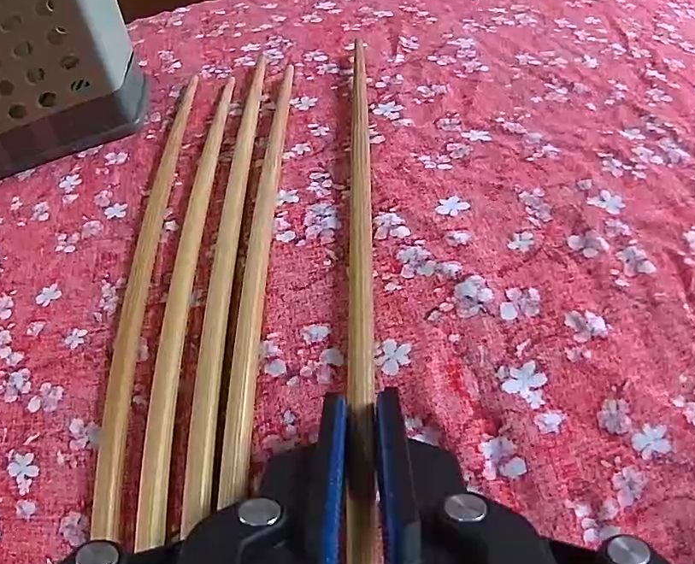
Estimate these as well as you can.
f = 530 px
- Identify the one closer to the camera: the single chopstick seen at (360,232) or the spot at pixel (413,355).
- The spot at pixel (413,355) is in front.
- Answer this for the image: the spot at pixel (627,458) closer to the camera than the spot at pixel (148,226)?
- Yes.
- closer one? the spot at pixel (468,130) / the spot at pixel (214,60)
- That's the spot at pixel (468,130).
- Depth estimate for the spot at pixel (48,214), please. Report lengths in cm. A rough figure will do.
- 20 cm or so.
- what depth is the spot at pixel (124,96) at
Report lengths in cm. A rough figure will do.
- 22 cm, roughly.
